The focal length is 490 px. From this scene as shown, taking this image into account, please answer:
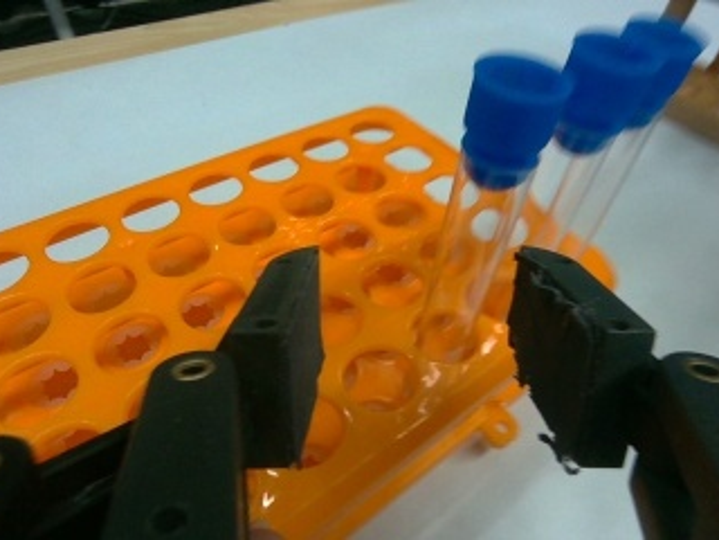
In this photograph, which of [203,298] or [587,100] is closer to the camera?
[587,100]

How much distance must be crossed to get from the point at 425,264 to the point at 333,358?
0.044 m

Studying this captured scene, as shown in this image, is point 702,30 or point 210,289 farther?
point 702,30

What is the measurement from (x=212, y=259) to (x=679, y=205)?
0.784 feet

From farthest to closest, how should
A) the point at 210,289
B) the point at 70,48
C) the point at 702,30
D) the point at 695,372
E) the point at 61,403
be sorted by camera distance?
the point at 702,30
the point at 70,48
the point at 210,289
the point at 61,403
the point at 695,372

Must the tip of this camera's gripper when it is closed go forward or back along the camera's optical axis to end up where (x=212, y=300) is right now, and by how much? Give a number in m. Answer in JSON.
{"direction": "forward", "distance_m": 0.025}

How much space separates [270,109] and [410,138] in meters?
0.130

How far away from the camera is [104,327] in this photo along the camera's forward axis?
0.128 meters

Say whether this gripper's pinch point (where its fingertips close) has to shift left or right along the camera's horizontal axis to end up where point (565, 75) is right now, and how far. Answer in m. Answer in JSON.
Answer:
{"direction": "right", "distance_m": 0.021}

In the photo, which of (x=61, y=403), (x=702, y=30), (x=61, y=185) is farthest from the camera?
(x=702, y=30)

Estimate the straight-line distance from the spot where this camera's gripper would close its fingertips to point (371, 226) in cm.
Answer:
5.1

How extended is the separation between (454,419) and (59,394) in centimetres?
9.7

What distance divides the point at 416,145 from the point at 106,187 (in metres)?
0.152

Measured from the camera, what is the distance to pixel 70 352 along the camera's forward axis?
0.123 meters

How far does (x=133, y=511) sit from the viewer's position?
0.158ft

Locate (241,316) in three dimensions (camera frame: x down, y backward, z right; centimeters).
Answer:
(0.7, -7.8, -1.9)

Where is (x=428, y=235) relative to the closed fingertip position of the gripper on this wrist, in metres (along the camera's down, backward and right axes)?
(-0.019, -0.044, 0.009)

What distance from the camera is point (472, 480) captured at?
152 mm

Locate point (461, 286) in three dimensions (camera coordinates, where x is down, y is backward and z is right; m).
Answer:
(0.004, -0.108, 0.023)

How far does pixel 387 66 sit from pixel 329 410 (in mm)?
282

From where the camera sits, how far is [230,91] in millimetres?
304

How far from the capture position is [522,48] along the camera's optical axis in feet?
1.215

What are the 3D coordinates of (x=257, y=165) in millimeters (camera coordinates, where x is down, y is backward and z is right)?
(-38, -179, -37)

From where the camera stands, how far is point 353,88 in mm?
314

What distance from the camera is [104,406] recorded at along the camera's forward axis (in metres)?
0.113

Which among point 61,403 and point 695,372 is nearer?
point 695,372

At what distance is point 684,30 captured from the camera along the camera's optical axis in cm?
10.0
